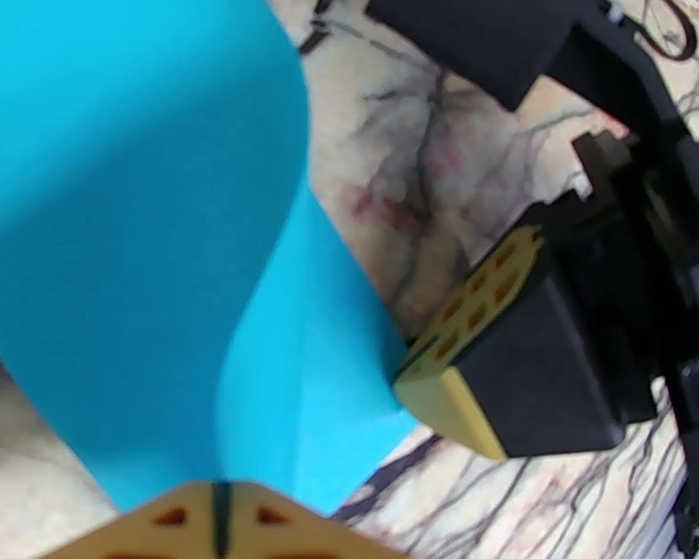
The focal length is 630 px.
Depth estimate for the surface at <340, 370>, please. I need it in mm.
181 mm
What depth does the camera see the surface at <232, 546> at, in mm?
73 mm
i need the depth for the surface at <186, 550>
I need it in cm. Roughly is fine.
7 cm
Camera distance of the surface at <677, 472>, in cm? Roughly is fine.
32 cm
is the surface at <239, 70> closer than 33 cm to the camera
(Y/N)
Y
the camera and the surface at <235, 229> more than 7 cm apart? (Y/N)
Y
